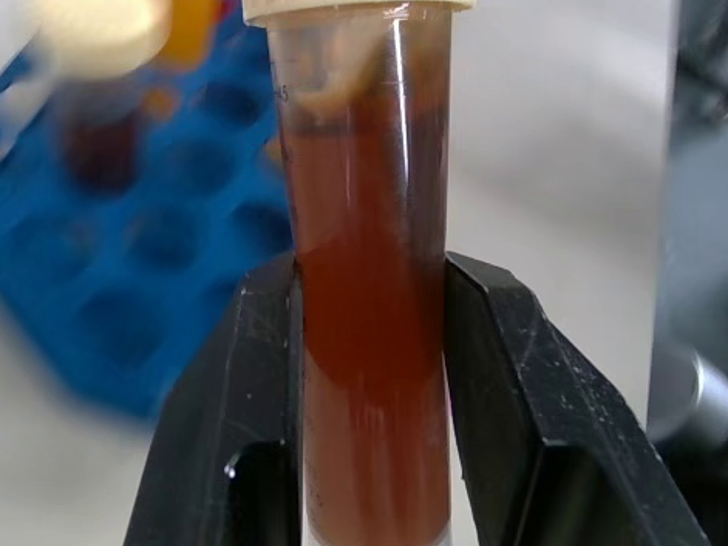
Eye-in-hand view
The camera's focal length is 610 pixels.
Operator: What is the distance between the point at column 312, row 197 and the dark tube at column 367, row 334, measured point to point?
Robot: about 2.1 cm
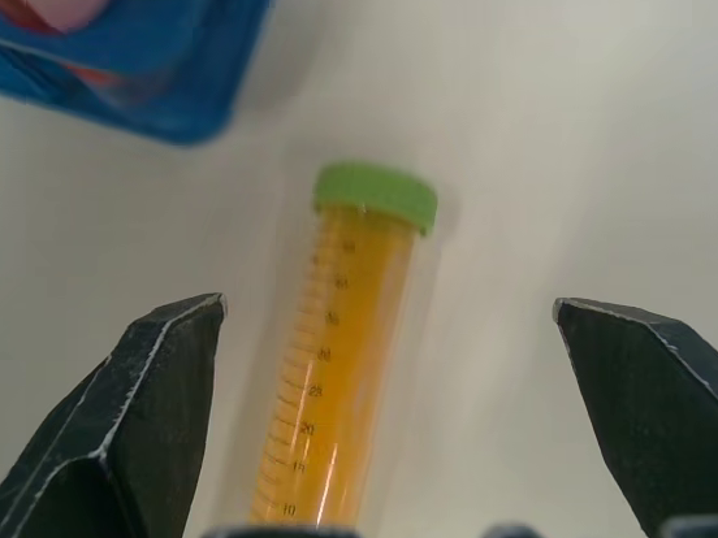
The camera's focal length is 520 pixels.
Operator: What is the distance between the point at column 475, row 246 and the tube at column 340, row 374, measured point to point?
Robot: about 6.2 cm
